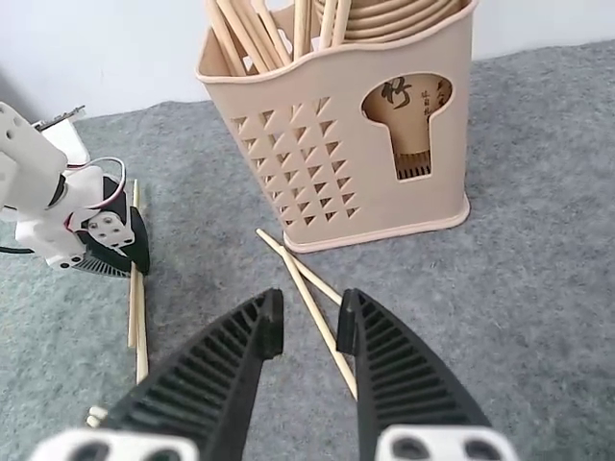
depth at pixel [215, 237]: 0.372 meters
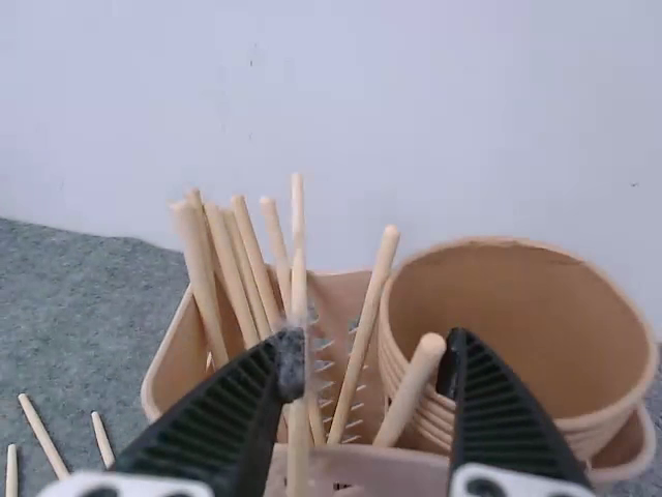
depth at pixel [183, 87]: 0.335 meters
